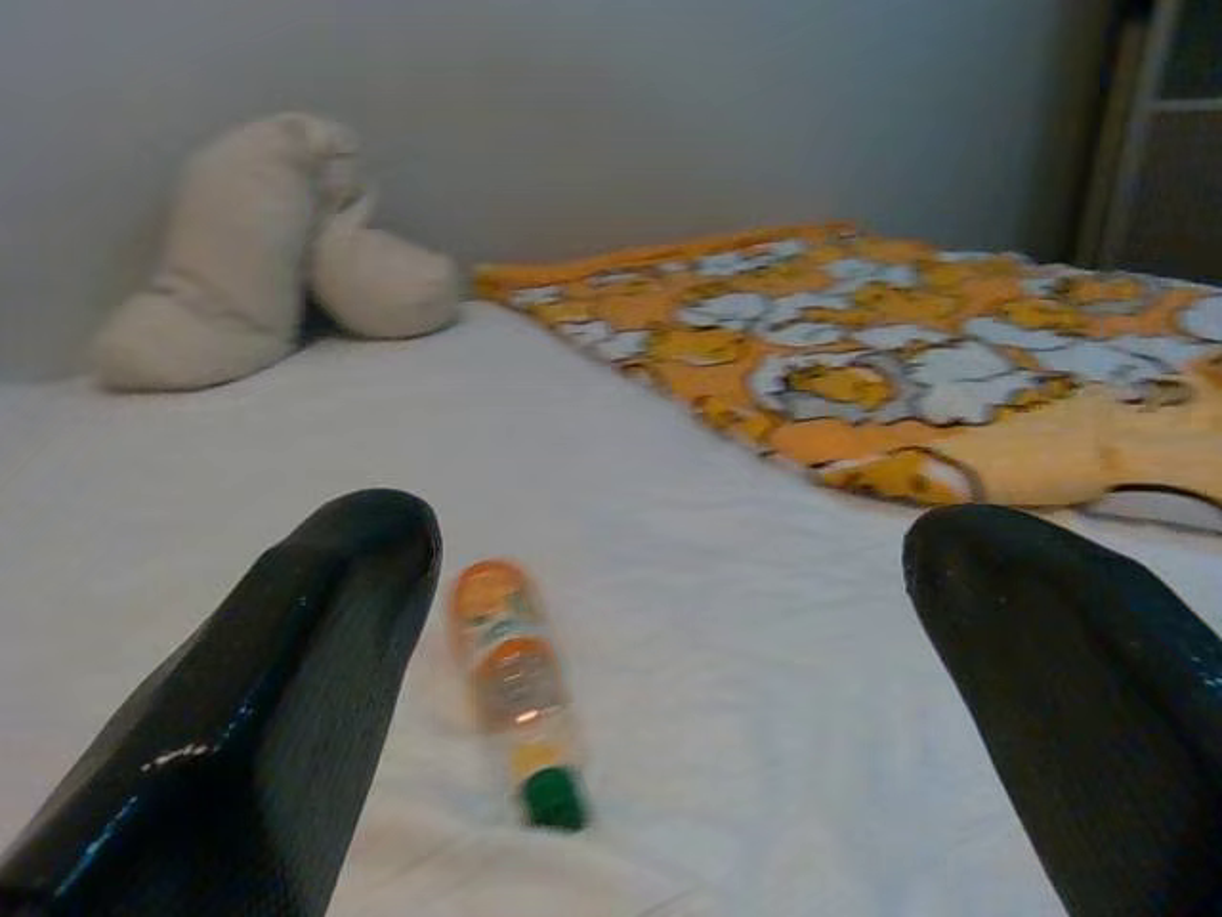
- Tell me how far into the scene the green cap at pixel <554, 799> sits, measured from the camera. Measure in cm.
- 36.7 centimetres
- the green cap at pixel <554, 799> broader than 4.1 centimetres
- no
